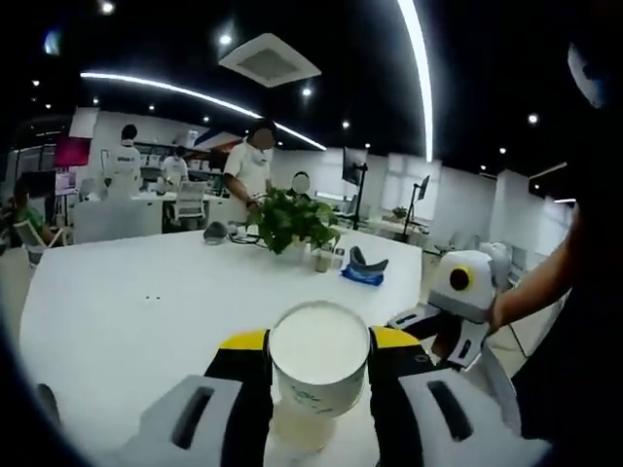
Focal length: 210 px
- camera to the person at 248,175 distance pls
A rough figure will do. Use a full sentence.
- In camera coordinates, the person at 248,175 has a depth of 155 cm.
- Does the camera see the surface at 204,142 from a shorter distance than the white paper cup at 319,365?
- No
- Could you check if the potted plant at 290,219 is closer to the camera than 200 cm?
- Yes
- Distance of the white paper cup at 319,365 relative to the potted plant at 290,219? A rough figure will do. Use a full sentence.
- The segment joining the potted plant at 290,219 and the white paper cup at 319,365 has a length of 71 cm.
